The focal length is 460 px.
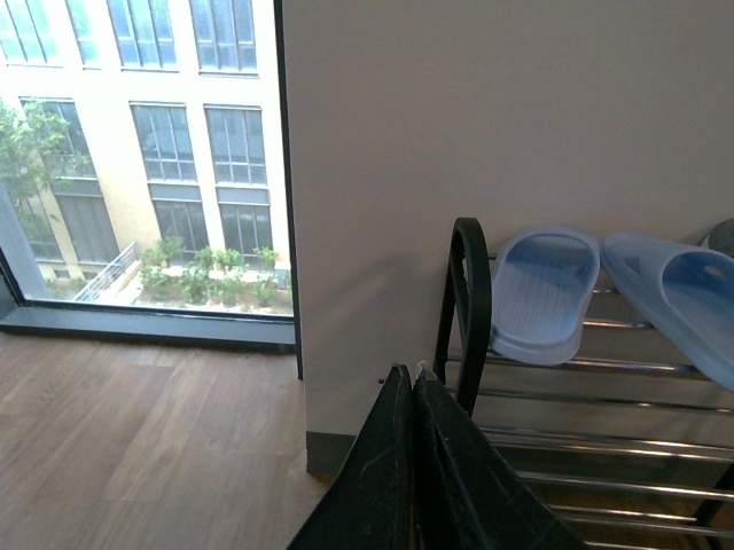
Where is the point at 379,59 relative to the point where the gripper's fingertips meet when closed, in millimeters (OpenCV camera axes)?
(4, -244, 355)

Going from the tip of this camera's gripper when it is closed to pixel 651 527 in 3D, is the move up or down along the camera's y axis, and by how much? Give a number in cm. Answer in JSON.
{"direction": "down", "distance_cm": 37.0}

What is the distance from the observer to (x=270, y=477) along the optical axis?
2.706 ft

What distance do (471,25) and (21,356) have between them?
1189mm

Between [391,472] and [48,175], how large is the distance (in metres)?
1.233

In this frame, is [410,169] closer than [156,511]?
Yes

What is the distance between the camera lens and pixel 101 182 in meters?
1.036

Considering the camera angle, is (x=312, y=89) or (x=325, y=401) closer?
(x=312, y=89)

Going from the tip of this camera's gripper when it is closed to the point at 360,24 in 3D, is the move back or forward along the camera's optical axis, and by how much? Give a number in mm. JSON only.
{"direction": "forward", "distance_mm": 338}

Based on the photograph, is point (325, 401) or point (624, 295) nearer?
point (624, 295)

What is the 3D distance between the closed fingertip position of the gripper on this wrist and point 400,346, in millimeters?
564

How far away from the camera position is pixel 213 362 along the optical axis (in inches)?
42.31

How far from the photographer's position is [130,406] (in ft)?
3.125

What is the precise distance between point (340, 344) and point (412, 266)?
6.55 inches

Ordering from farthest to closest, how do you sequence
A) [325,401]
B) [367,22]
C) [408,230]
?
[325,401]
[408,230]
[367,22]

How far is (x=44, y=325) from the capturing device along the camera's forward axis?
112.9 cm

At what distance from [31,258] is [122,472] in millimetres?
664

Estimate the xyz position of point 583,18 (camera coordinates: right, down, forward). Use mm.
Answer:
(206, -250, 430)

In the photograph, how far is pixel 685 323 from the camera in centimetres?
39.1

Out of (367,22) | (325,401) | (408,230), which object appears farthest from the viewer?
(325,401)

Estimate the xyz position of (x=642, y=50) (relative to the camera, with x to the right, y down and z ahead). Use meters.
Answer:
(0.270, -0.225, 0.442)

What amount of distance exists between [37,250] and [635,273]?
129.5 cm

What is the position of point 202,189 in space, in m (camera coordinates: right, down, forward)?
(-0.374, -0.210, 1.043)

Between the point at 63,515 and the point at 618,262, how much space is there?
3.011ft

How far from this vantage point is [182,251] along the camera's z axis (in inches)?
44.96

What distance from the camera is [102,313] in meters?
1.177

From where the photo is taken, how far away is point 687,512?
755 millimetres
